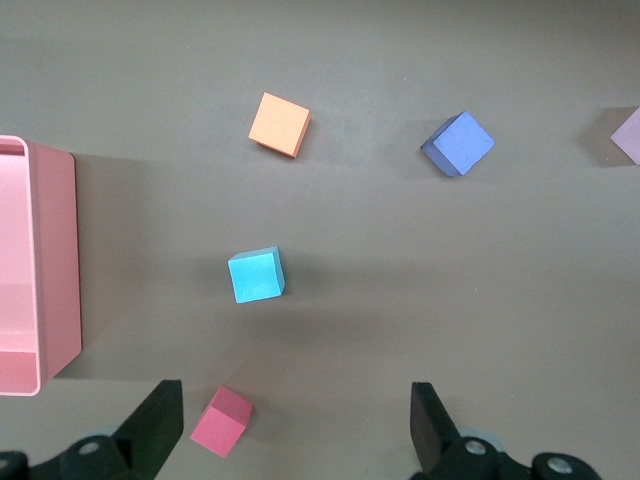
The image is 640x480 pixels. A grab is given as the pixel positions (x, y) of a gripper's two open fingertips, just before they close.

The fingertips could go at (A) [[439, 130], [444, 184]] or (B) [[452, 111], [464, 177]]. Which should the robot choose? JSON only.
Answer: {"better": "B", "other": "finger_hits_object"}

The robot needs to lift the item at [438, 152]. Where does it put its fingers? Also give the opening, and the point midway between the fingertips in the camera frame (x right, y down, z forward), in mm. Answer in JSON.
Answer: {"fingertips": [[434, 122], [478, 166]], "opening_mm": 85, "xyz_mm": [180, -134, 520]}

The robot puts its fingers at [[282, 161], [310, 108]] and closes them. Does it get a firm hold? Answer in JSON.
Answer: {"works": true}

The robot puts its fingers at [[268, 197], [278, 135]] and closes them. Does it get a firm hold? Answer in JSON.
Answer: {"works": false, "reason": "finger_hits_object"}

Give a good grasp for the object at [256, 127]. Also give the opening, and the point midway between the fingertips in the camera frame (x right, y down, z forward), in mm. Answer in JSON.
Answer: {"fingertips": [[252, 115], [309, 139]], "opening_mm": 81, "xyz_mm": [-56, -153, 511]}

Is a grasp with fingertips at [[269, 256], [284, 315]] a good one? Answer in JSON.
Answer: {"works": false, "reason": "finger_hits_object"}

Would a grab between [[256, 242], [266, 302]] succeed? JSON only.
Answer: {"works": true}

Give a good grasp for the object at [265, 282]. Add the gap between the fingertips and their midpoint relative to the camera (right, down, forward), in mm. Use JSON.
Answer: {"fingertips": [[229, 278], [287, 267]], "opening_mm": 82, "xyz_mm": [-90, 40, 542]}

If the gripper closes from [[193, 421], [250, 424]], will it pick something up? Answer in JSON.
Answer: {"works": true}

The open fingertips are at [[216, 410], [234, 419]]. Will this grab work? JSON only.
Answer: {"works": false, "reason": "too_narrow"}

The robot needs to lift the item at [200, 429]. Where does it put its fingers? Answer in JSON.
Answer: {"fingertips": [[198, 407], [246, 432]]}

